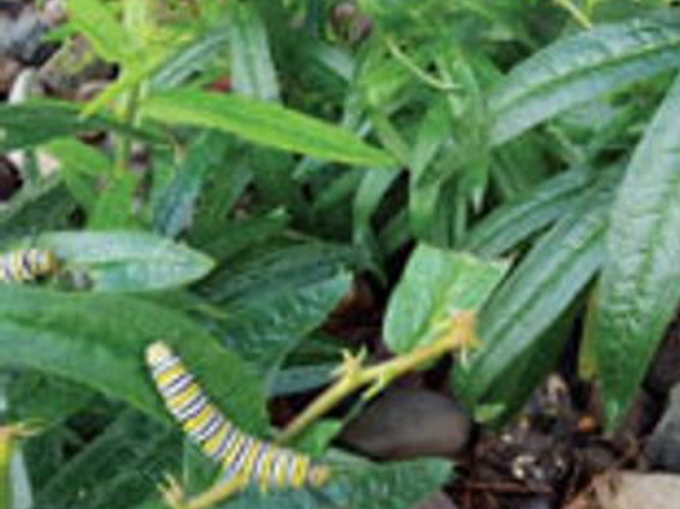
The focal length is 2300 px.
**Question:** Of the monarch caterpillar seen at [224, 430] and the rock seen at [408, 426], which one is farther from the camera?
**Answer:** It would be the rock.

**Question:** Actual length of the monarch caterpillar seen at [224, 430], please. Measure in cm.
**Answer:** I'd say 4.1 cm.

